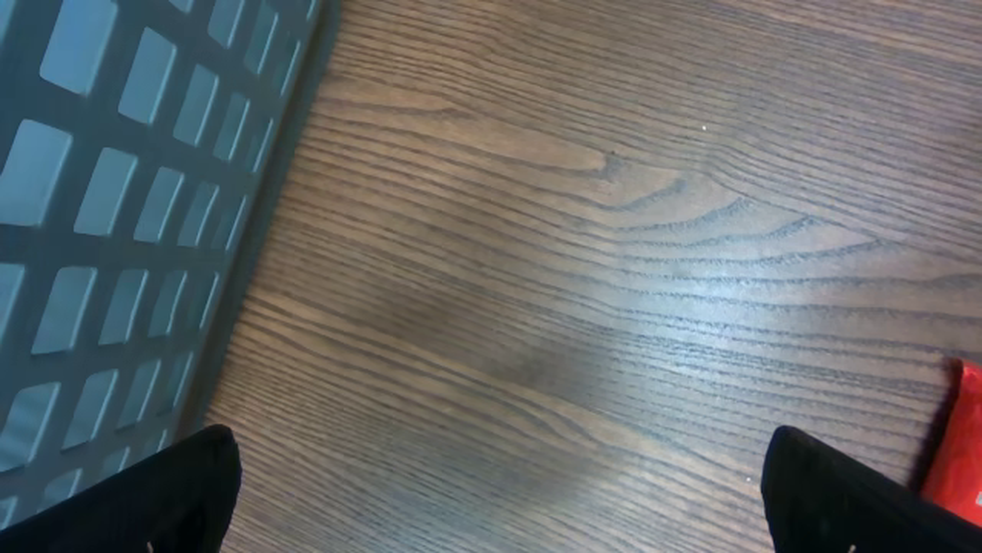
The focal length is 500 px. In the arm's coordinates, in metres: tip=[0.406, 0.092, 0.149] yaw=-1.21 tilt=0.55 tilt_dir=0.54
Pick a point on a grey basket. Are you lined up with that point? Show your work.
Grey basket: pixel (158, 86)
Spot straight below the gripper: (525, 370)
Offset right in the picture ≈ -0.106 m
Offset up in the picture ≈ 0.096 m
Picture right, in the arm's axes = (cos(yaw), sin(yaw)) = (cos(-1.21), sin(-1.21)) = (0.353, -0.936)
Picture up, in the arm's axes = (-sin(yaw), cos(yaw)) = (0.936, 0.353)
Move = offset right × picture right + offset up × picture up = -0.106 × (0.353, -0.936) + 0.096 × (0.936, 0.353) = (0.052, 0.133) m
New position = tip + move = (0.406, 0.092) + (0.052, 0.133) = (0.458, 0.225) m
Length of the move = √(0.052² + 0.133²) = 0.143 m
Lined up (within 0.02 m)? 0.143 ≥ 0.02, so no
